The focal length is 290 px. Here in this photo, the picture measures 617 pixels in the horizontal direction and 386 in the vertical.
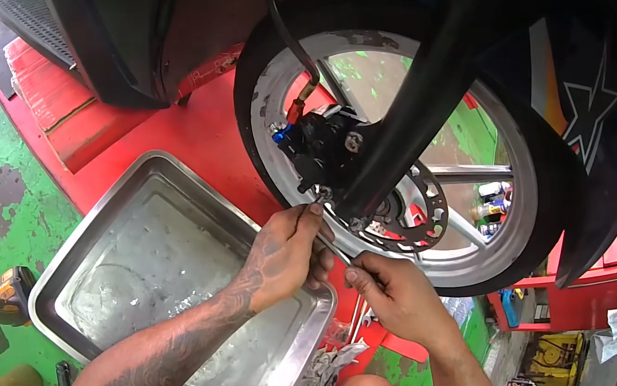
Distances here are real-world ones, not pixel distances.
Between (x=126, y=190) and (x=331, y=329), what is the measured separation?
1.532 ft

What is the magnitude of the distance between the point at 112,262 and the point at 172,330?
0.722 feet

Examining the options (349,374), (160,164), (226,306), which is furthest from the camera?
(349,374)

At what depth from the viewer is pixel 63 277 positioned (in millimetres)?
277

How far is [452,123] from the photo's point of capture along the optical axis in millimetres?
1480

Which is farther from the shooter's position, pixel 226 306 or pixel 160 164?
pixel 160 164

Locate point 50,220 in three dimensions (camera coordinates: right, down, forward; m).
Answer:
(-0.540, 0.042, 0.419)

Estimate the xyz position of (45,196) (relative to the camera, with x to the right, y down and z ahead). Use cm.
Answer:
(-55.6, -1.2, 41.9)

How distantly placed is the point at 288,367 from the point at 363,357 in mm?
222

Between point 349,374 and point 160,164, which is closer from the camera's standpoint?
point 160,164

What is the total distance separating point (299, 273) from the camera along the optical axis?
0.883ft

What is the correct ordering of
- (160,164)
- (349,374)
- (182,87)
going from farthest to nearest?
1. (349,374)
2. (160,164)
3. (182,87)

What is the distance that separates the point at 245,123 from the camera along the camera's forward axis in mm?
389

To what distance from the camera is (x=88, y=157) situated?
260mm

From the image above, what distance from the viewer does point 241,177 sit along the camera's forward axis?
529mm

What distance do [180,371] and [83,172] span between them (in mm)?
371

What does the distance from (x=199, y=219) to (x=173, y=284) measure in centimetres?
12.0

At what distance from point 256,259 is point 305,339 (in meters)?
0.306

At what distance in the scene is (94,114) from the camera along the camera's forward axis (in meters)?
0.254

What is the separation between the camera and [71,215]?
0.441 meters

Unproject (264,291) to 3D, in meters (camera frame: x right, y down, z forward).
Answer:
(-0.040, 0.092, 0.256)

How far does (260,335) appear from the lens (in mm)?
460
